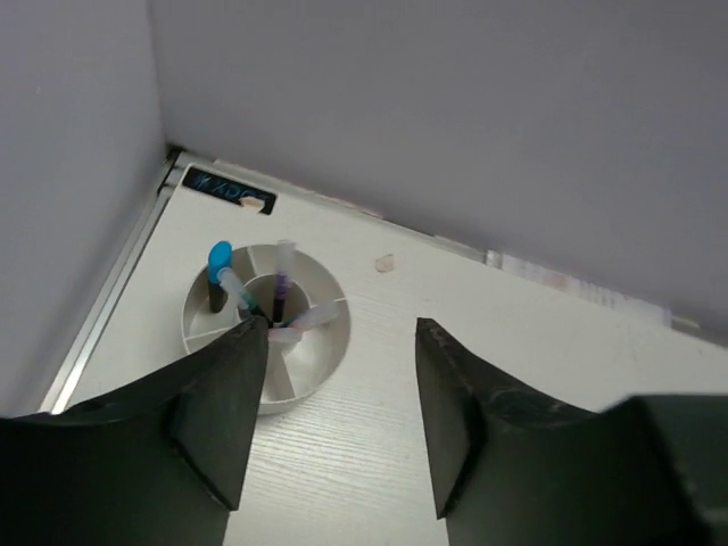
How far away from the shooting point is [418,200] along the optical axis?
0.582 m

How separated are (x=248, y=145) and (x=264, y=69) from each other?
116mm

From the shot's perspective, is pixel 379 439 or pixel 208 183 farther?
pixel 208 183

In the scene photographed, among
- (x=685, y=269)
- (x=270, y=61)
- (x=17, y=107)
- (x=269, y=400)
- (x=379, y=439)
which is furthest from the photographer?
(x=685, y=269)

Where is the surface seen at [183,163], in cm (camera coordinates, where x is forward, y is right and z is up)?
(56.6, -21.9, 14.5)

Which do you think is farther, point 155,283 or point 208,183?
point 208,183

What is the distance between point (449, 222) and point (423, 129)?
16.4 centimetres

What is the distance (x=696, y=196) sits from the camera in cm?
48.7

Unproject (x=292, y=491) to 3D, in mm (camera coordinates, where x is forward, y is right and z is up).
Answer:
(424, -60, -205)

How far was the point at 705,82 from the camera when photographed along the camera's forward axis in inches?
14.87

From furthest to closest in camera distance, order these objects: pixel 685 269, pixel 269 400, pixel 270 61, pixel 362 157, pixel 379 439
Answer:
pixel 685 269 → pixel 362 157 → pixel 379 439 → pixel 270 61 → pixel 269 400

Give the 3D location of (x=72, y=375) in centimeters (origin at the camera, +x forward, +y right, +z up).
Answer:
(41.8, -26.8, -9.4)

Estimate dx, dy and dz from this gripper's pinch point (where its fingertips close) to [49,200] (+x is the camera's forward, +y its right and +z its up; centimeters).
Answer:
(19.8, -23.6, 7.7)

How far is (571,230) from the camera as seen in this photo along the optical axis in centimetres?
57.4

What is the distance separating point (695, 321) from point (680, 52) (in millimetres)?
507

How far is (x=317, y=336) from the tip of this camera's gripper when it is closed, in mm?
322

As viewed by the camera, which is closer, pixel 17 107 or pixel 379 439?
pixel 17 107

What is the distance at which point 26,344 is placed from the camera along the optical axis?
0.381 m

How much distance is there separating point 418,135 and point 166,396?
1.495 ft

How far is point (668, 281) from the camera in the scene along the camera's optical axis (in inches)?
24.81

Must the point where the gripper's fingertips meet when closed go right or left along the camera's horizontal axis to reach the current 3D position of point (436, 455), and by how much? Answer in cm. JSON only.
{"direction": "right", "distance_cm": 2.5}

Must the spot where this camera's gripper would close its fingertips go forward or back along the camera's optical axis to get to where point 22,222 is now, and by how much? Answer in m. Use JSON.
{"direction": "forward", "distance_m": 0.173}

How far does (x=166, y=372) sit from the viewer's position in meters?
0.096

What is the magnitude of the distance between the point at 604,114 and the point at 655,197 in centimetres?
14.3

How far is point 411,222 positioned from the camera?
622mm

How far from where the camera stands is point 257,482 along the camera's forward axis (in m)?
0.418

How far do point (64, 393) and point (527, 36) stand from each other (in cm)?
51.9
